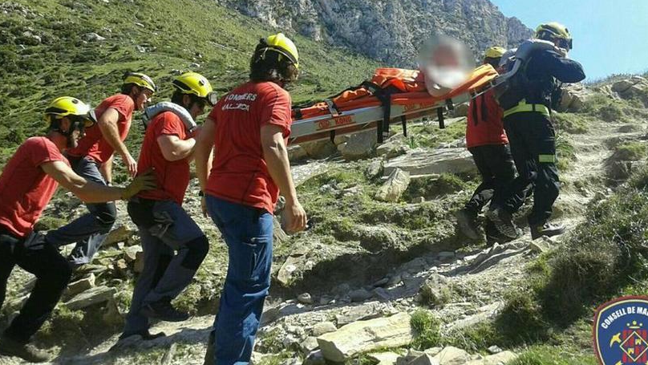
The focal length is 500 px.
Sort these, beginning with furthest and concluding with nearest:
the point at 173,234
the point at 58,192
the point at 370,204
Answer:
1. the point at 58,192
2. the point at 370,204
3. the point at 173,234

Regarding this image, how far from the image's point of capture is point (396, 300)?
421 cm

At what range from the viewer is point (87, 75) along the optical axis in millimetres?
32741

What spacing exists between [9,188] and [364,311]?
9.92 feet

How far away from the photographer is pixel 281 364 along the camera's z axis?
3.53 meters

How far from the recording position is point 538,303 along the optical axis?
11.4 ft

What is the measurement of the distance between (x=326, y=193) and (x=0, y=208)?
394 cm

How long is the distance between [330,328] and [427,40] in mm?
3187

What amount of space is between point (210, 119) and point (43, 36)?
45082 mm

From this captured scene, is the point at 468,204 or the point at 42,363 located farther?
the point at 468,204

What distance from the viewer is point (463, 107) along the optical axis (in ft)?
33.6

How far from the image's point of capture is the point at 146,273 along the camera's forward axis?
4.57 m

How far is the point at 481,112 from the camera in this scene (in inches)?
222

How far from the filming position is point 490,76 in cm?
526

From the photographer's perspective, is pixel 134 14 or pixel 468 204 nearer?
pixel 468 204

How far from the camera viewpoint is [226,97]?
358 centimetres

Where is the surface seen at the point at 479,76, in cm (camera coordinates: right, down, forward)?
(163, -111, 522)

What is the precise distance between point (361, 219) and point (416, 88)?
1692 mm

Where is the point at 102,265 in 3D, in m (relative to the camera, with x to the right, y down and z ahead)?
(-2.43, 0.91, 5.53)

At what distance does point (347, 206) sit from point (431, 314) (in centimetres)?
271

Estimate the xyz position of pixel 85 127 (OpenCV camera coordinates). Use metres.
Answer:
(-2.31, -0.54, 4.87)

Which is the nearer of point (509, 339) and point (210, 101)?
point (509, 339)

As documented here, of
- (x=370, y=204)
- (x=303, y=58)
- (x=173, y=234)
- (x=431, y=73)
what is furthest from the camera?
(x=303, y=58)
